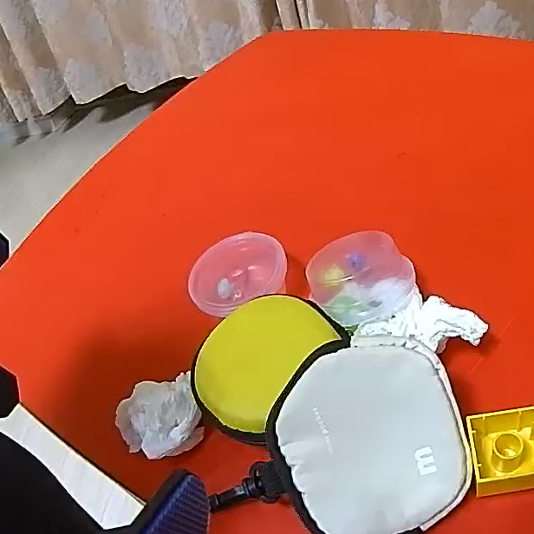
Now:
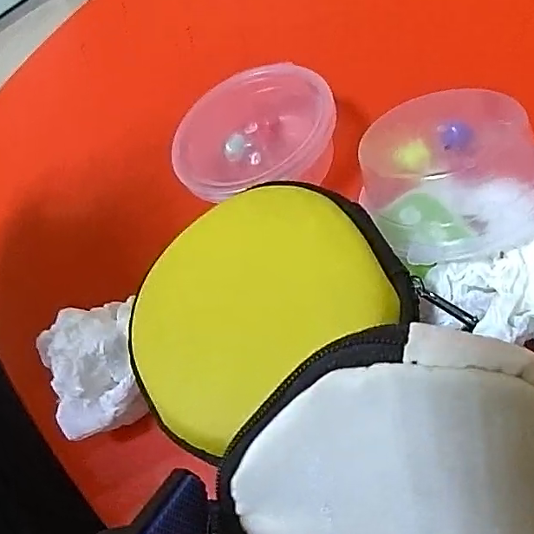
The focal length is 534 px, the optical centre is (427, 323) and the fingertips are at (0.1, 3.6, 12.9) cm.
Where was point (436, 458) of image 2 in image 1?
[376, 394]
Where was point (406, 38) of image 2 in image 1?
[316, 208]
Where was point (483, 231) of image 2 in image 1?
[379, 306]
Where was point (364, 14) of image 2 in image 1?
[286, 195]
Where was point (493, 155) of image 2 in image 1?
[378, 266]
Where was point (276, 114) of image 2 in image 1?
[247, 266]
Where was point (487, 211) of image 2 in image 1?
[380, 296]
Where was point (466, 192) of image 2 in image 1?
[367, 289]
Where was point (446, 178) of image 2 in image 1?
[355, 283]
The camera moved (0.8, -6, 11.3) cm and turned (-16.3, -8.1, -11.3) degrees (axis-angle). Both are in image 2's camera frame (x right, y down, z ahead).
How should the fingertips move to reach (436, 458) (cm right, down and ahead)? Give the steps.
Match in image 1: (376, 394)
Lens distortion: small
Without the rotation = (376, 394) rotated by (16.3, 8.1, 11.3) degrees = (454, 238)
Shift in y = 238 - 458 = -220 px
Pixels from centre = 238 - 323 = -85 px
Depth = (focal length * move down - pixels from centre * move ahead) / shift = (534 * (-6) - (-85) * 11.3) / (-220) = (-3204 - (-960.5)) / (-220) = -2243.5 / (-220) = 10.2 cm
Right of the camera = (x - centre x) * depth / focal length = (436 - 427) * 10.2 / 534 = 0.2 cm
Down from the camera = (y - centre y) * depth / focal length = (458 - 323) * 10.2 / 534 = 2.6 cm
Offset = (right, down, depth) - fingertips = (0.2, 2.6, 10.2) - (0.1, 3.6, 12.9) = (0.1, -1.0, -2.7) cm
Would the fingertips close on that exact spot? maybe
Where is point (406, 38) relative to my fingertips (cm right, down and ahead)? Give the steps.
Match in image 1: (316, 208)
Lens distortion: too large to triangulate
Depth ~ 20.7 cm
Right of the camera ~ -0.9 cm
Down from the camera ~ -12.3 cm
Offset = (right, down, depth) - fingertips = (-0.9, -12.3, 20.7) - (0.1, 3.6, 12.9) = (-1.0, -15.9, 7.8) cm
Would the fingertips close on that exact spot? no
